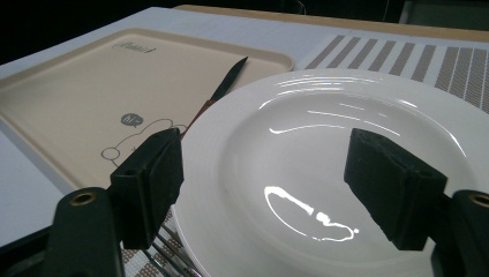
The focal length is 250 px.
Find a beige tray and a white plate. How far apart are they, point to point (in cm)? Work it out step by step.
Beige tray: at (143, 76), depth ≈ 34.6 cm
White plate: at (273, 221), depth ≈ 15.8 cm
Difference in the image plane ≈ 20.9 cm
Depth difference = 34.6 - 15.8 = 18.8 cm
Distance = sqrt(difference in the image plane^2 + depth difference^2) = sqrt(20.9^2 + 18.8^2) = 28.1 cm
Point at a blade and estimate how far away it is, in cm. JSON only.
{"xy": [231, 76], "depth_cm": 30.3}
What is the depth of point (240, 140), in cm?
19.7
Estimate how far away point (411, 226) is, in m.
0.07
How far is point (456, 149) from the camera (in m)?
0.16
